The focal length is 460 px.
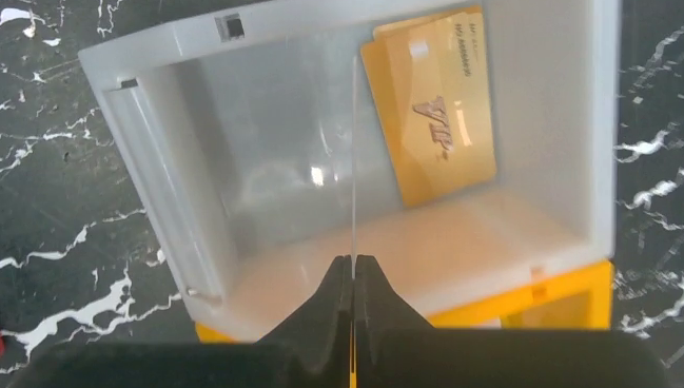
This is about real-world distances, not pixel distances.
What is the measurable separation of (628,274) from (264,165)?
251mm

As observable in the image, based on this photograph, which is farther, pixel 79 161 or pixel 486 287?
pixel 79 161

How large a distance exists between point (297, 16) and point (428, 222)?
5.02 inches

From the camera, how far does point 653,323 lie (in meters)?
0.317

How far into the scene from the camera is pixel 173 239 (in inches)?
7.42

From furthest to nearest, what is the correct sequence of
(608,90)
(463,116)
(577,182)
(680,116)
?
1. (680,116)
2. (463,116)
3. (577,182)
4. (608,90)

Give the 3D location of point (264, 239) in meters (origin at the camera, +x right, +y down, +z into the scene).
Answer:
(-0.039, 0.023, 0.234)

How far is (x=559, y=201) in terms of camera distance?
0.638 ft

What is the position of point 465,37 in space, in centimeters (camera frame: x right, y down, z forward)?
(5.9, -7.4, 21.6)

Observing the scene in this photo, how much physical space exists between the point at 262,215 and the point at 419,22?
119 mm

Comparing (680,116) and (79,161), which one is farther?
(680,116)

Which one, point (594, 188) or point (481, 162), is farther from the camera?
point (481, 162)

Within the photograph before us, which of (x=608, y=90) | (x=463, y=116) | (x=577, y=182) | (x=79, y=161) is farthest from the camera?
(x=463, y=116)

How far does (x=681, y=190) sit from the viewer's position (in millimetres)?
280

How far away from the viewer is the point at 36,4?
0.186 m

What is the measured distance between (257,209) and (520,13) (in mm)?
148

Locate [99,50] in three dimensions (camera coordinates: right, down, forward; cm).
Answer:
(-7.9, -4.7, 15.3)

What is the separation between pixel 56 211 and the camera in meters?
0.214

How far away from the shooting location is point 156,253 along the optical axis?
229 millimetres

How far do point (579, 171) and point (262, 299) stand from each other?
0.138 metres

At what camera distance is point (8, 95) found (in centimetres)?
19.5

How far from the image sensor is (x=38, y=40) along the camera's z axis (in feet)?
0.623

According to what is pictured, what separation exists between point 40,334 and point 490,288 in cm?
22.0
